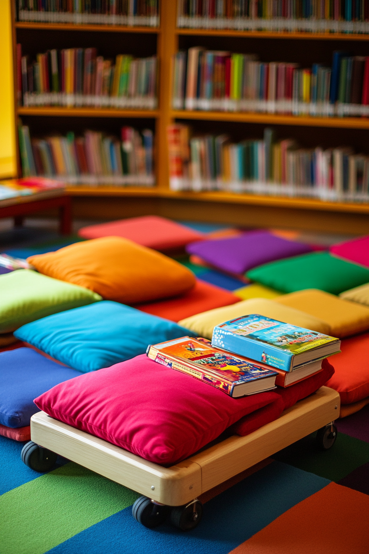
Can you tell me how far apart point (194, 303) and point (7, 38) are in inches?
130

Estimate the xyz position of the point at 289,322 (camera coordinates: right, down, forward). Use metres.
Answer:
(0.38, 0.16, 2.22)

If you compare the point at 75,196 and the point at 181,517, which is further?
the point at 75,196

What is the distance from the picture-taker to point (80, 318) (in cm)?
217

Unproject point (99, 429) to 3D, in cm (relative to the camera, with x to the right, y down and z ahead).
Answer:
(-21, 38, 153)

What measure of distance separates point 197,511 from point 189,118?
369 centimetres

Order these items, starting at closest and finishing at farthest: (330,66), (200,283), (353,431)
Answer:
1. (353,431)
2. (200,283)
3. (330,66)

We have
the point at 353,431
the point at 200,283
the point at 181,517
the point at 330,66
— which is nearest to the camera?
the point at 181,517

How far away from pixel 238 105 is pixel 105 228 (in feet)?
4.60

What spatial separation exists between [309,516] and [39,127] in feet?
12.8

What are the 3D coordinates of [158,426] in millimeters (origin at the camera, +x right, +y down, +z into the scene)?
(-61, 347, 1441)

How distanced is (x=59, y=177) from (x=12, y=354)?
2663mm

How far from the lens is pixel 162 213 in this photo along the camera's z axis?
15.8 feet

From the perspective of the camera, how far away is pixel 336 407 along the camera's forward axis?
185 cm

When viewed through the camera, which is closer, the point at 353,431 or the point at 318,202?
the point at 353,431

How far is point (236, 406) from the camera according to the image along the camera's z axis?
157 cm

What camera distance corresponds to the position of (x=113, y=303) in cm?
236

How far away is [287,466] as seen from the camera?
175cm

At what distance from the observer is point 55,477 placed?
1.67 meters

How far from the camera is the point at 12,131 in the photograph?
4.46 meters

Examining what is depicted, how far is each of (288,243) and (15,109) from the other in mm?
2214

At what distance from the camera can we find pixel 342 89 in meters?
4.16

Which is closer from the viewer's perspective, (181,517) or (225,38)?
(181,517)
